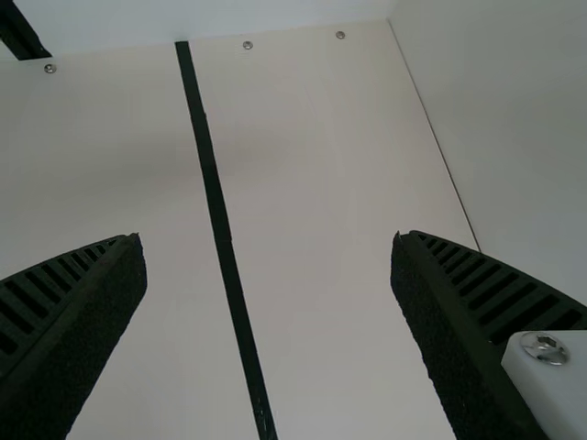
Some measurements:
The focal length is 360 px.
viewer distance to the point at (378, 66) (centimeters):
53
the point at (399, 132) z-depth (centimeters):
50
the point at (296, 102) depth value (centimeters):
49
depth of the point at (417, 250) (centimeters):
10
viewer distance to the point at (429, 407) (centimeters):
40
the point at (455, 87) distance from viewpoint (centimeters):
45
